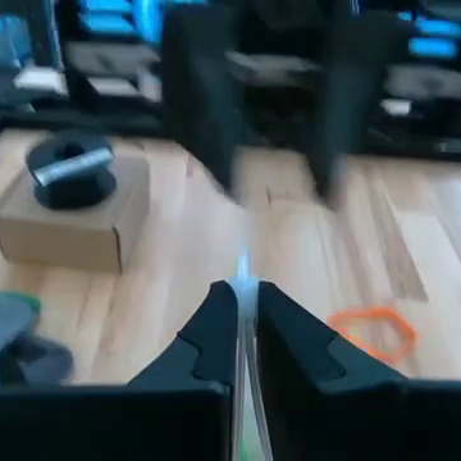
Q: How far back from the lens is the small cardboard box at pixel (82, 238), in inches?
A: 12.8 inches, roughly.
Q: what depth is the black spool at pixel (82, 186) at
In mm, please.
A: 324 millimetres, roughly.
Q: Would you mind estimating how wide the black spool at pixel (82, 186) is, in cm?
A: 5.4 centimetres wide.
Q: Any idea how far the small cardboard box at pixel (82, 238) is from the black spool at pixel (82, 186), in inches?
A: It's about 1.6 inches.
